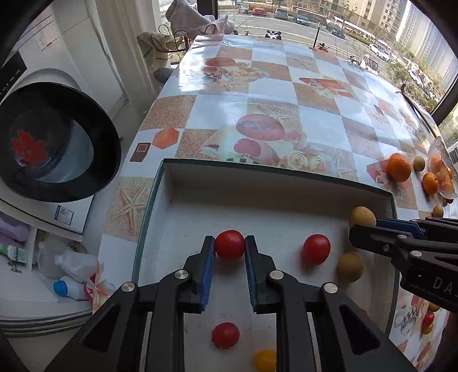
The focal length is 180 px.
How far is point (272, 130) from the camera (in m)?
0.179
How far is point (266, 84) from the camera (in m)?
0.213
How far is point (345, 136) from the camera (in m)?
0.181
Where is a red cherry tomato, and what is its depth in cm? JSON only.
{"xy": [230, 245], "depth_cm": 11.5}
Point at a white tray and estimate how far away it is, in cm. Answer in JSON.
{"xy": [177, 183], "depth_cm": 14.8}
